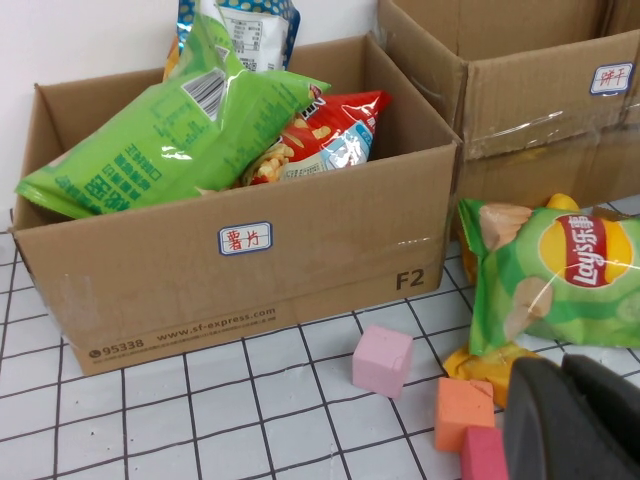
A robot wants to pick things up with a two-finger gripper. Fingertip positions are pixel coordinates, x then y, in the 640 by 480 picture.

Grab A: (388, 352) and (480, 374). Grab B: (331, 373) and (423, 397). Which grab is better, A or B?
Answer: B

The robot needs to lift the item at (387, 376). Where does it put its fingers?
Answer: [[329, 379], [436, 364]]

